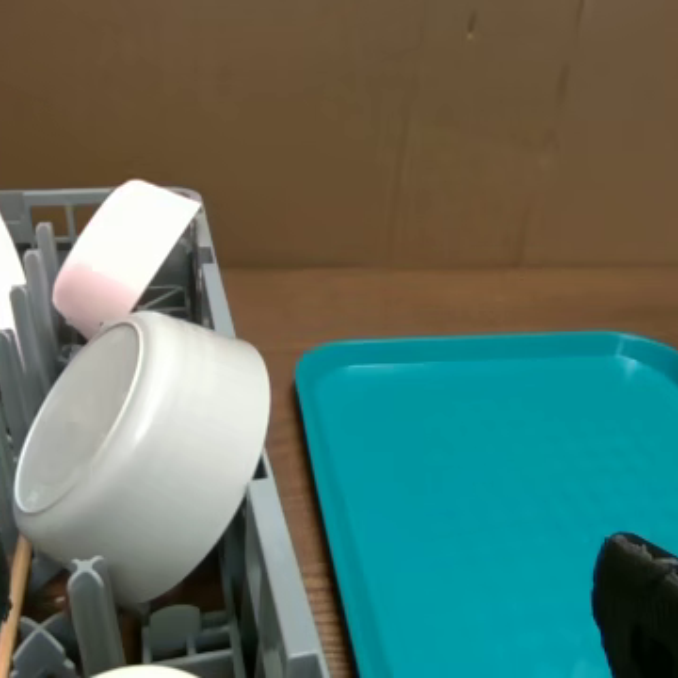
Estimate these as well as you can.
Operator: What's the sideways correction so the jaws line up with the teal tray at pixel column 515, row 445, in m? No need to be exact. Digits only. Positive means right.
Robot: 0.13
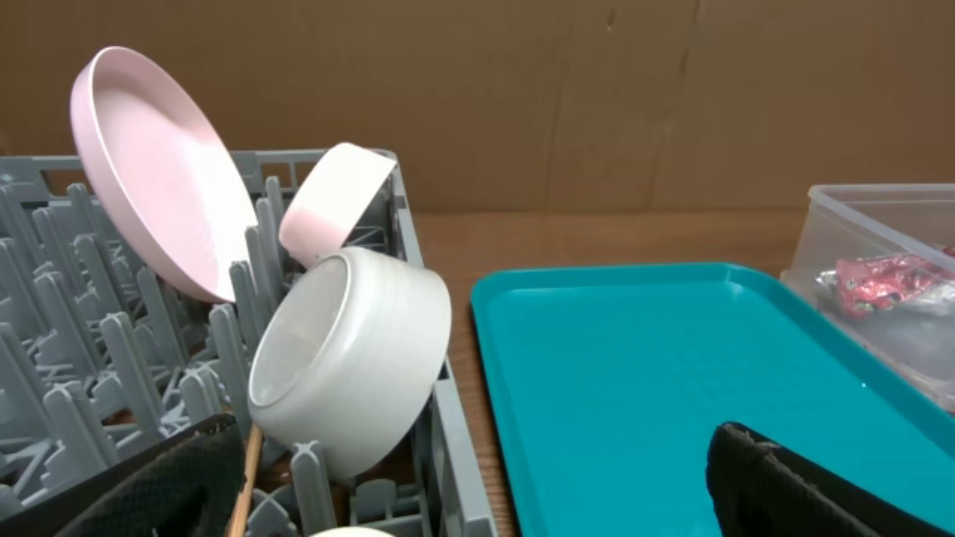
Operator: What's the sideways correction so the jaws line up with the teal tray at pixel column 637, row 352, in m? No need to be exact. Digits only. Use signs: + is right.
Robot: 0.13
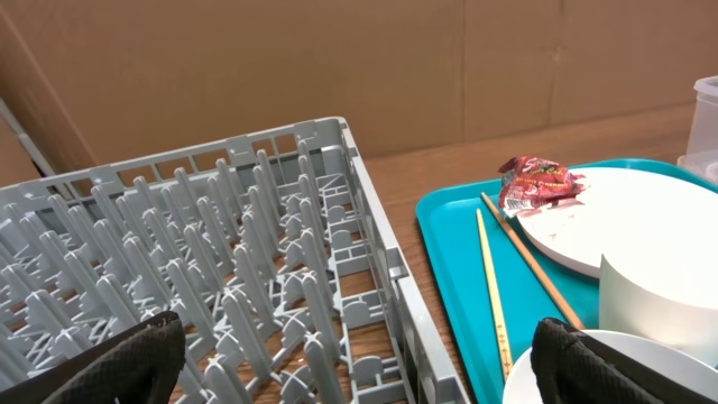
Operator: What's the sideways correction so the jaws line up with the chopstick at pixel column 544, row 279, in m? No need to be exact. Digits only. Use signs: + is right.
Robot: 0.16
